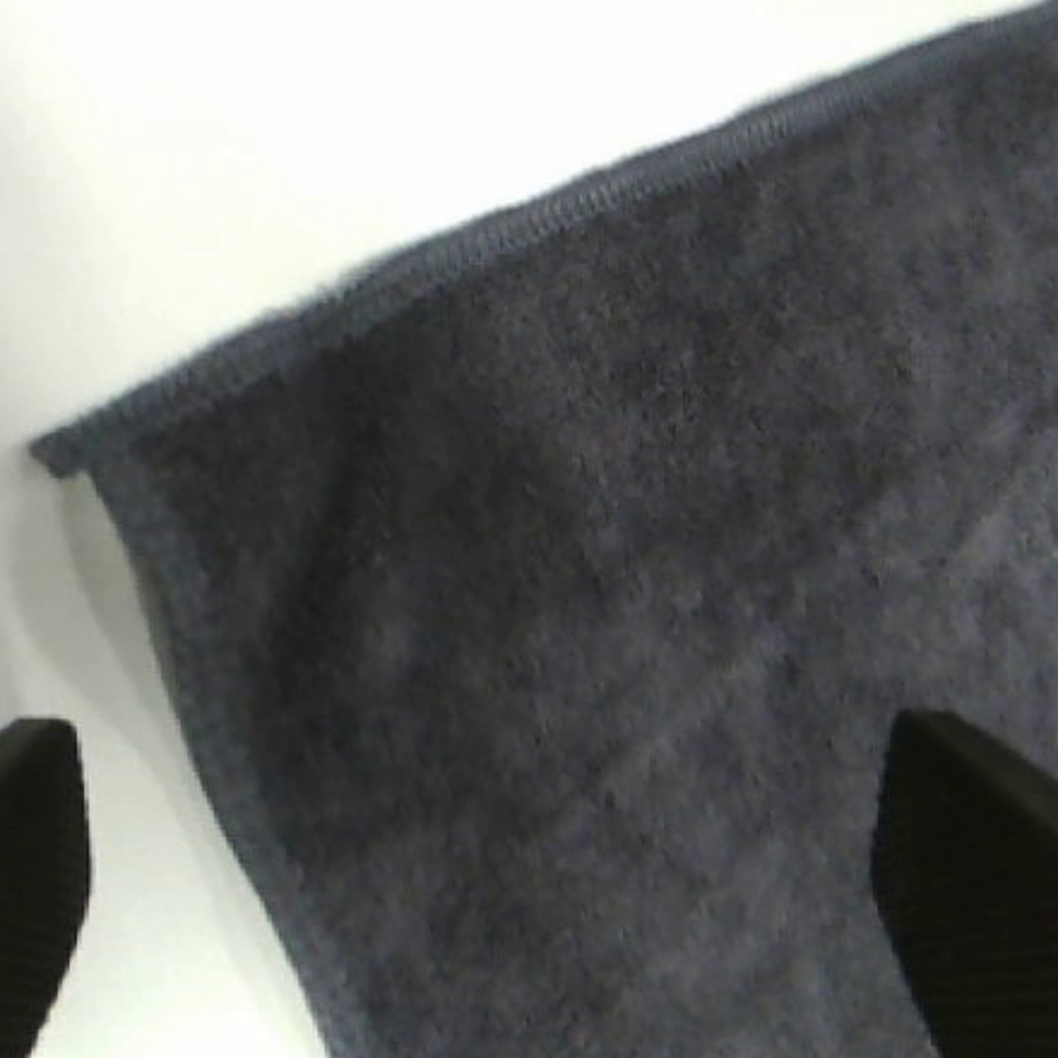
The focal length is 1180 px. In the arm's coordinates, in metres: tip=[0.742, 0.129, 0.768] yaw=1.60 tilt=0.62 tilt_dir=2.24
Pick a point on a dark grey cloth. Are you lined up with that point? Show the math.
Dark grey cloth: at (561, 551)
Where the gripper would land if lowered vertically: (335, 730)
Gap right in the picture ≈ 0.036 m
Gap up in the picture ≈ 0.022 m
Picture right, in the arm's axes = (cos(yaw), sin(yaw)) = (cos(1.60), sin(1.60)) = (-0.029, 1.000)
Picture up, in the arm's axes = (-sin(yaw), cos(yaw)) = (-1.000, -0.029)
Move = gap right × picture right + gap up × picture up = 0.036 × (-0.029, 1.000) + 0.022 × (-1.000, -0.029) = (-0.023, 0.035) m
Goal = tip + move = (0.742, 0.129) + (-0.023, 0.035) = (0.719, 0.164) m
Length of the move = √((-0.023)² + 0.035²) = 0.042 m
Lined up (within 0.02 m)? 0.042 ≥ 0.02, so no
